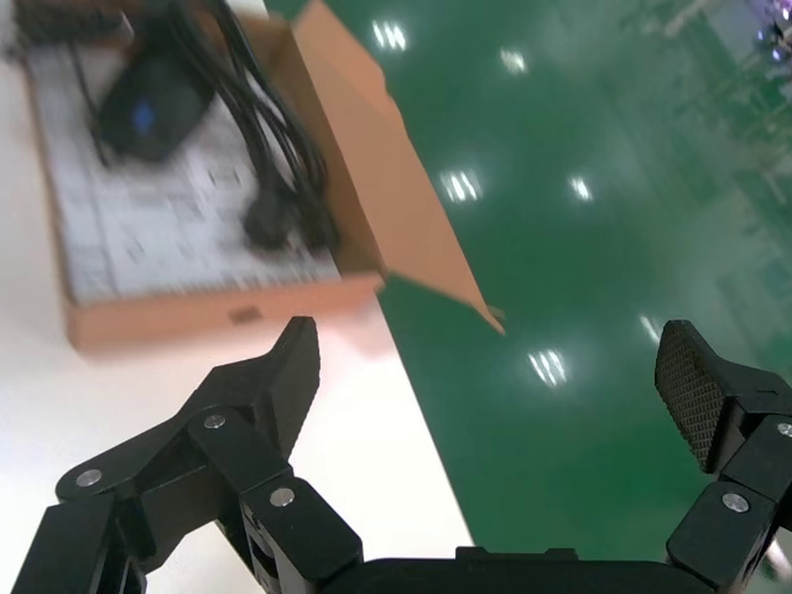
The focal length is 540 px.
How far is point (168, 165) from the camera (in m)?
0.357
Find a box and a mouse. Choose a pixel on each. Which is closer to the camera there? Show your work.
Box: pixel (376, 198), depth ≈ 43.2 cm
Mouse: pixel (159, 99), depth ≈ 34.9 cm
Compare the depths: 34.9 < 43.2
Closer to the camera: mouse
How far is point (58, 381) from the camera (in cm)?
27.8
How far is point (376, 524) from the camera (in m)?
0.331
